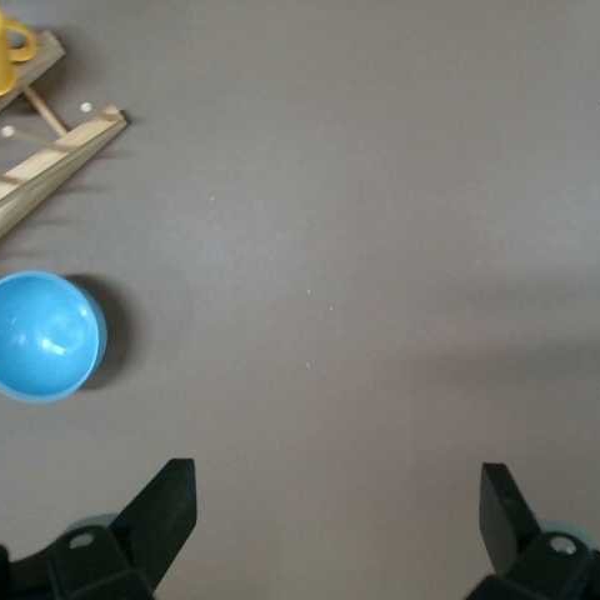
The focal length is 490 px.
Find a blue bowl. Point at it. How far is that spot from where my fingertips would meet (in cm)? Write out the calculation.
Where the fingertips would meet: pixel (339, 488), depth ≈ 16.4 cm
Blue bowl: pixel (39, 330), depth ≈ 53.5 cm
Ahead = object depth - fingertip depth = 53.5 - 16.4 = 37.1 cm
Right of the fingertips ≈ -35.8 cm
Down from the fingertips ≈ -3.4 cm
Distance = √(ahead² + right² + down²) = √(37.1² + (-35.8)² + (-3.4)²) = 51.7 cm
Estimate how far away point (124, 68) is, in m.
0.532
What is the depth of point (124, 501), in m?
0.570
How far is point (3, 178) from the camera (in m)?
0.480
